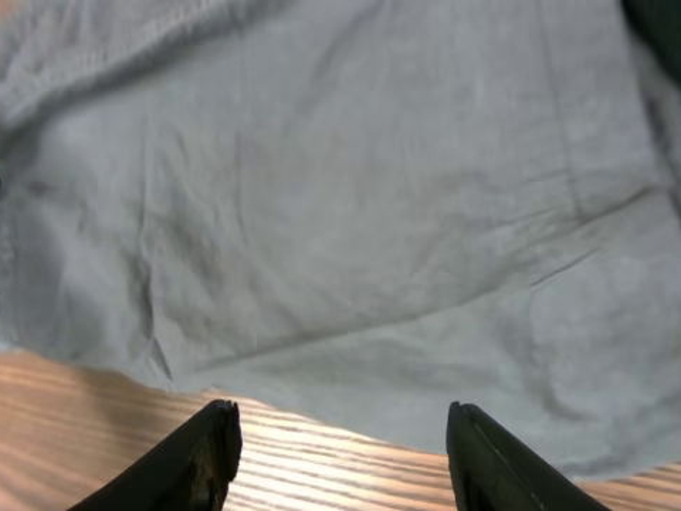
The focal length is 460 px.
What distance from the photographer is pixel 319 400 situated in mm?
268

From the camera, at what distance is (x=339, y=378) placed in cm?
26.0

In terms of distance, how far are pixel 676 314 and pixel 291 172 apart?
0.644 feet

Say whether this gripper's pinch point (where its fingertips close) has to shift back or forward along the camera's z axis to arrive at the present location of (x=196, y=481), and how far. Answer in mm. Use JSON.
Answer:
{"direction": "back", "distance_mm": 21}

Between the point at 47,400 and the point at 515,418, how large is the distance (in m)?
0.368

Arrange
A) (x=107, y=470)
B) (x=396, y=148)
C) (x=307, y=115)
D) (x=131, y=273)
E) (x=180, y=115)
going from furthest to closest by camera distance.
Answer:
(x=107, y=470), (x=131, y=273), (x=180, y=115), (x=307, y=115), (x=396, y=148)

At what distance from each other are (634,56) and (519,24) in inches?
1.94

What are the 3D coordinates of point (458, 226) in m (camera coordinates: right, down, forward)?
(0.058, -0.014, 0.224)

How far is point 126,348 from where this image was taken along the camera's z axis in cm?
33.3

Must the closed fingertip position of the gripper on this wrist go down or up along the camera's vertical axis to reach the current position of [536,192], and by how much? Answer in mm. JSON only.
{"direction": "up", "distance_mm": 63}

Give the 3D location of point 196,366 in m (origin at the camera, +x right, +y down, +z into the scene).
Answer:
(-0.096, 0.074, 0.306)

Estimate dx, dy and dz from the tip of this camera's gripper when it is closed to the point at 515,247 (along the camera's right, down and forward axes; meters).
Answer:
(0.081, -0.038, 0.119)

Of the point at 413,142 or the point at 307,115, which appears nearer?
the point at 413,142

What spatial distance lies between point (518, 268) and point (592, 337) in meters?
0.043

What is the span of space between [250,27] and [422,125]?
121mm

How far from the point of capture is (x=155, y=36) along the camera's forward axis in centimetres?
29.7

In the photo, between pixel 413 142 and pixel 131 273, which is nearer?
pixel 413 142

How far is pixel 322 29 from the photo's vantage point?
246 millimetres

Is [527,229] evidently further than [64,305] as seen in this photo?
No

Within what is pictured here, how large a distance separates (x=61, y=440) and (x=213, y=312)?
0.206m

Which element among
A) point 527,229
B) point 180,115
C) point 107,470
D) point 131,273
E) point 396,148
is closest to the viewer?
point 527,229

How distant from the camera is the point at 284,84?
25.9cm

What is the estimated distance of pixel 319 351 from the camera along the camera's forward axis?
0.265m

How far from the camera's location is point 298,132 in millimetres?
258

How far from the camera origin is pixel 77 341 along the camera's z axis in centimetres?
35.7

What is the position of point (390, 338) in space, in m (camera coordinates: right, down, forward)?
(0.027, 0.044, 0.245)

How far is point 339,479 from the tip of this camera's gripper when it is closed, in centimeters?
19.6
